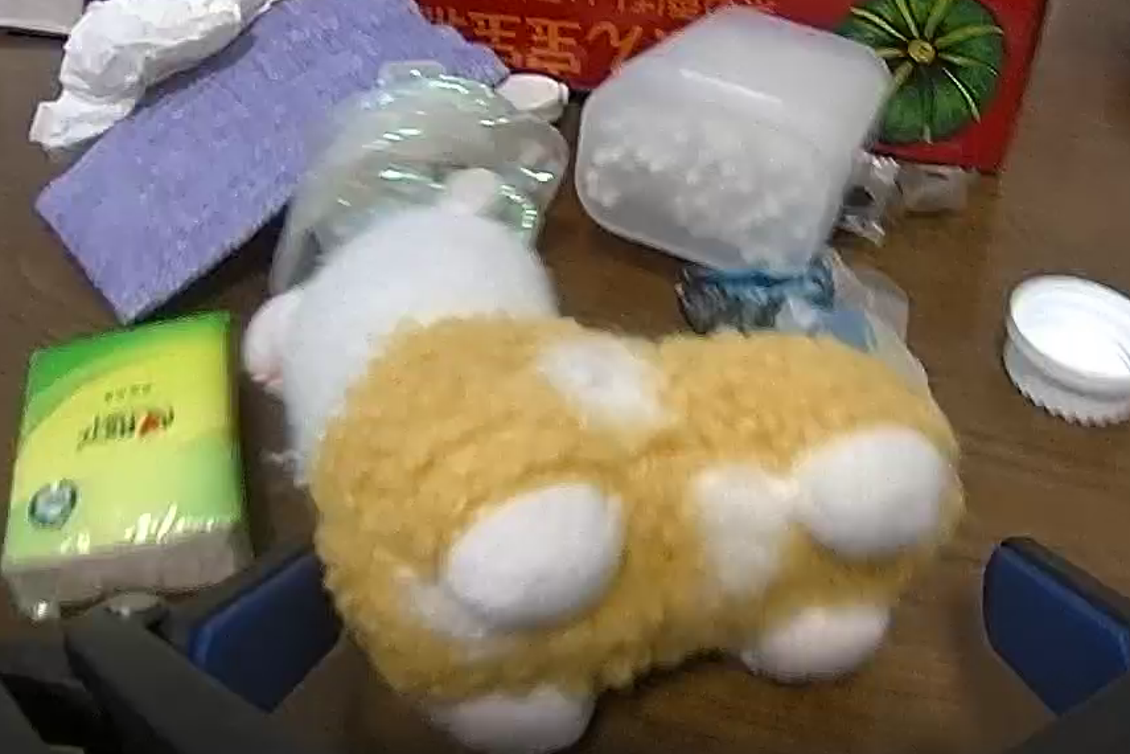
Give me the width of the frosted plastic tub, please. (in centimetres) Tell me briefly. Probably around 7.0 cm.
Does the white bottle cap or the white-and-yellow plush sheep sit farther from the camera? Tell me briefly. Probably the white bottle cap.
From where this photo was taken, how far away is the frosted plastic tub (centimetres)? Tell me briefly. Somewhere near 23.2 cm.
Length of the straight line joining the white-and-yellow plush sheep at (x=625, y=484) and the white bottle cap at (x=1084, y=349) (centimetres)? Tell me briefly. Roughly 14.3 cm in a straight line.
